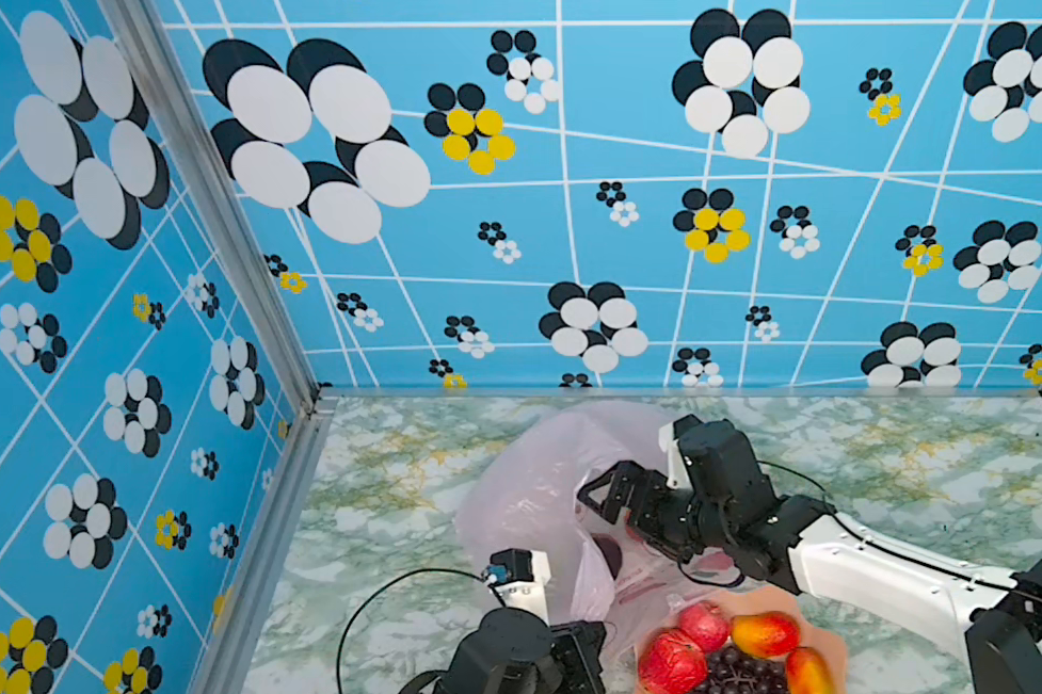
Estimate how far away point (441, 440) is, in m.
1.178
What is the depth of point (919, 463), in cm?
113.9
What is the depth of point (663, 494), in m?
0.819
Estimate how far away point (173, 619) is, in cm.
93.7
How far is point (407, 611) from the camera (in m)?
0.995
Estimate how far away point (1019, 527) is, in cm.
106.6
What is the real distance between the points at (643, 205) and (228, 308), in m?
0.577
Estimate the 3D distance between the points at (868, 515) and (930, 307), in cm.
31.5
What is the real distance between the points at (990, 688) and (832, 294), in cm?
73.9
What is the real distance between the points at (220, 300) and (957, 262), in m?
0.999
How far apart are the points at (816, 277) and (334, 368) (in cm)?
75.3
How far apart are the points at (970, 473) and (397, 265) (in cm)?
86.7
